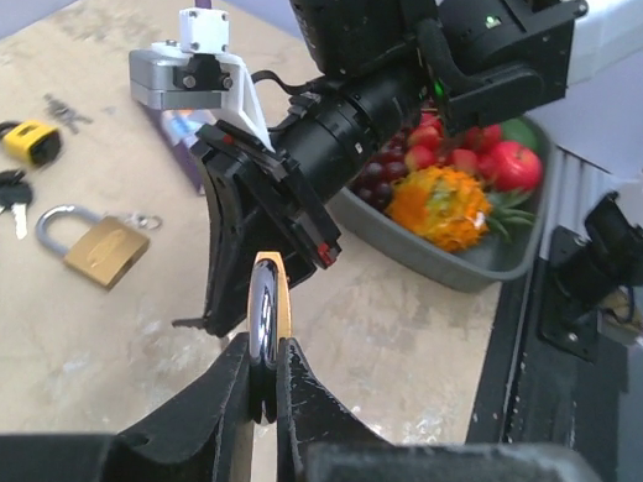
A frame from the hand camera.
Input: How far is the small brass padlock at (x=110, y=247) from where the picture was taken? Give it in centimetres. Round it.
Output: 46
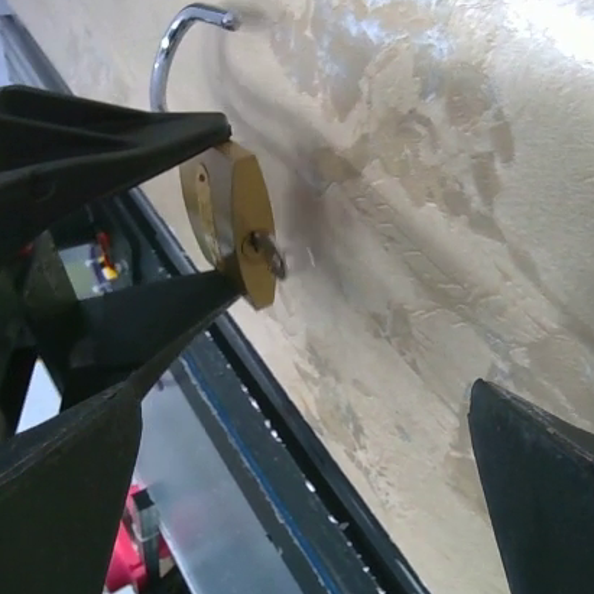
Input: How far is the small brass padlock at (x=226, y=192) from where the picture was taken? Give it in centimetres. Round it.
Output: 21
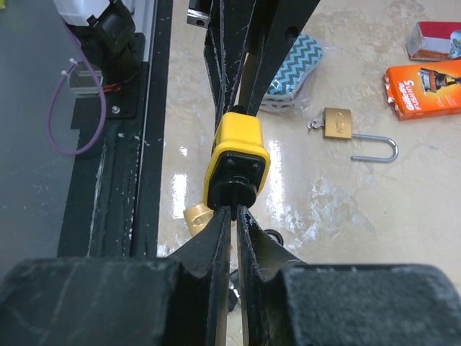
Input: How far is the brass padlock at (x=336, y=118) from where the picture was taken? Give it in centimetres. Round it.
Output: 49
